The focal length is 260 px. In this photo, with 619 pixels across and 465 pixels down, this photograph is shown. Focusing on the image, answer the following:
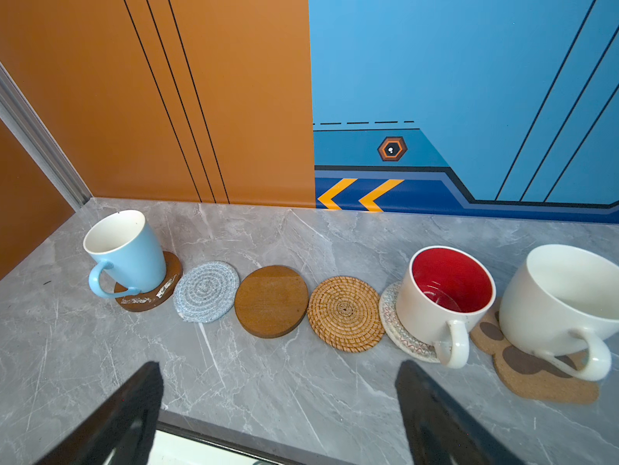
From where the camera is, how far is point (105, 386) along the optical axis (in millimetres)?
315

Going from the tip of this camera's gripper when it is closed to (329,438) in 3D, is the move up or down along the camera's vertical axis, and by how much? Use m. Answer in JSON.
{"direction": "down", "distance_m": 0.153}

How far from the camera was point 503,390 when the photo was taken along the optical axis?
1.025 feet

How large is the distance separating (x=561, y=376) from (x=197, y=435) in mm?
394

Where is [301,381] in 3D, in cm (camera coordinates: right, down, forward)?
(-1.1, 16.6, 31.8)

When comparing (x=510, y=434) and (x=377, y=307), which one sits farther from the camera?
(x=377, y=307)

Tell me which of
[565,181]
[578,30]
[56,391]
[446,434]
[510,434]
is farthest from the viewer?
[565,181]

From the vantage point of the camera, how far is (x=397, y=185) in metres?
0.508

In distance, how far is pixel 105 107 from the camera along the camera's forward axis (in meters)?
0.470

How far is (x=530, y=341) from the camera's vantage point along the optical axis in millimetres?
305

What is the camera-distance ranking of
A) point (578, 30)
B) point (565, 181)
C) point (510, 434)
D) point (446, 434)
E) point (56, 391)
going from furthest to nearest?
point (565, 181) → point (578, 30) → point (56, 391) → point (510, 434) → point (446, 434)

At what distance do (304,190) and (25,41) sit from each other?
1.849 ft

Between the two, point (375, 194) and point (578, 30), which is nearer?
point (578, 30)

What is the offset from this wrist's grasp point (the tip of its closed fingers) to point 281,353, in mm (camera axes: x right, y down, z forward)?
(-27, 98, 245)

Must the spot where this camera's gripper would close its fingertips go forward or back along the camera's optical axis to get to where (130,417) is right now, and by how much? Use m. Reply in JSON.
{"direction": "back", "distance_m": 0.025}

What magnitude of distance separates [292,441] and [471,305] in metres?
0.247

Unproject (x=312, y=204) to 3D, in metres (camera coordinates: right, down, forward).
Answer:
(0.003, -0.057, 0.564)

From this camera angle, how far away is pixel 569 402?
30.2cm

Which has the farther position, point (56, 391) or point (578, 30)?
point (578, 30)

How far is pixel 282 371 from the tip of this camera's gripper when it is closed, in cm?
25.8

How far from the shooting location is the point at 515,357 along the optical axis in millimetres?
329

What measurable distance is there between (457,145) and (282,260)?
0.335 meters

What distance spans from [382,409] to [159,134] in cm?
56.4

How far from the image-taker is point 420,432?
0.087 metres

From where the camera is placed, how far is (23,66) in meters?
0.433

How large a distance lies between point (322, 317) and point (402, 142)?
11.78 inches

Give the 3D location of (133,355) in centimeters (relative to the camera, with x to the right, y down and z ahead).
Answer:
(-24.4, 15.8, 34.1)
